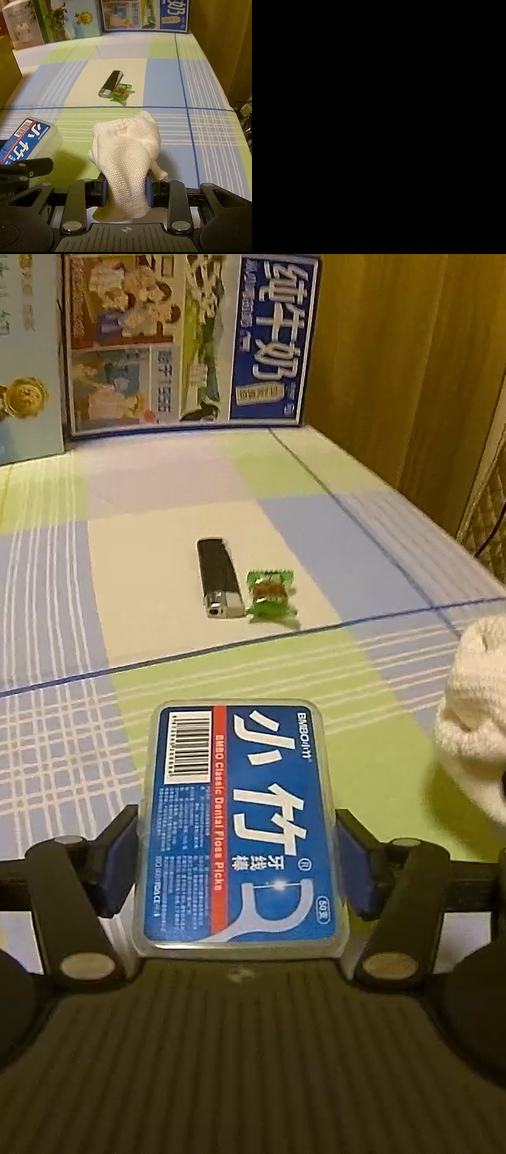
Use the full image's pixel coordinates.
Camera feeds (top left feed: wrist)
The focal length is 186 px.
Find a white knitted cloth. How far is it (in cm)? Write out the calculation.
Pixel: (127, 152)
Endpoints: (122, 118), (134, 218)
Size in pixels = √((134 − 122)² + (218 − 118)²) = 101 px
Physical size ≈ 7.7 cm
Distance = focal length × physical size ÷ size in pixels = 186 × 7.7 ÷ 101 = 14.2 cm
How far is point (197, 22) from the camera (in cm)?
57.9
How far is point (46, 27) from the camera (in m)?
0.515
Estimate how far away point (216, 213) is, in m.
0.061
